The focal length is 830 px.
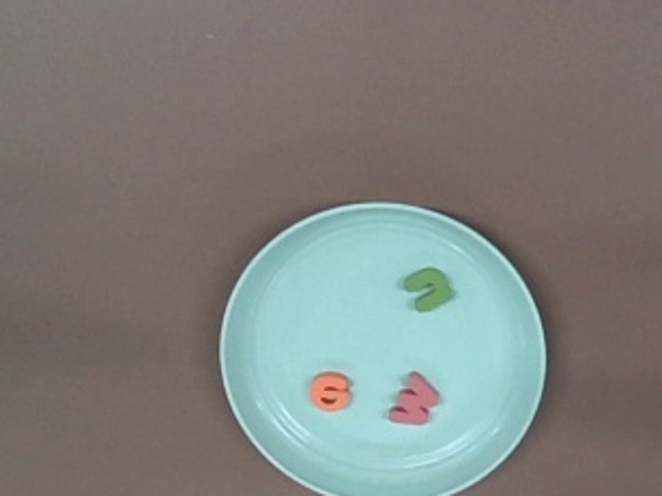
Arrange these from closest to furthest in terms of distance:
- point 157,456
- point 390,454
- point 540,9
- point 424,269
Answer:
point 540,9 < point 424,269 < point 390,454 < point 157,456

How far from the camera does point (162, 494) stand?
1.901ft

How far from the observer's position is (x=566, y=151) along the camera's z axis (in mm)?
478

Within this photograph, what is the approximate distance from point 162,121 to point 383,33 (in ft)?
0.462

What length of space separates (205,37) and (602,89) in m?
0.228

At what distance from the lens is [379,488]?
0.533 m

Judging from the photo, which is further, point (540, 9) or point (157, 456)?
point (157, 456)

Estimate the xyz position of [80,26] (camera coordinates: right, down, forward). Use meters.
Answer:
(-0.141, -0.125, 0.511)

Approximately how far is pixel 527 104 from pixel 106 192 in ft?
0.850

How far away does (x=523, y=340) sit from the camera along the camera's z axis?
1.620 feet

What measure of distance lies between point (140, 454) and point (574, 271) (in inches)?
12.41

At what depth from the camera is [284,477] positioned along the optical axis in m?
0.560

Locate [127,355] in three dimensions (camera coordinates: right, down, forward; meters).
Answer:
(-0.131, 0.071, 0.557)

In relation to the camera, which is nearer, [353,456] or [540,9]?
[540,9]

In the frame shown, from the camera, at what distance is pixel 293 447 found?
54.1cm

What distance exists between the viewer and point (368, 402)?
53.2 centimetres

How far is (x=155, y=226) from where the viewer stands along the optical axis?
53.2cm

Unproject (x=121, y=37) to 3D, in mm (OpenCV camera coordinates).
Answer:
(-118, -119, 508)

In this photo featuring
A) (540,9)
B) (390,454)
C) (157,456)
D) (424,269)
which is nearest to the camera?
(540,9)

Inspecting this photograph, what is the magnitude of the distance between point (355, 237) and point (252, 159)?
7.6 centimetres

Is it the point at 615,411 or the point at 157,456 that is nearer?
the point at 615,411

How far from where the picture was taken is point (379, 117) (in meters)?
0.493

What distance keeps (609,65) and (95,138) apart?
304mm
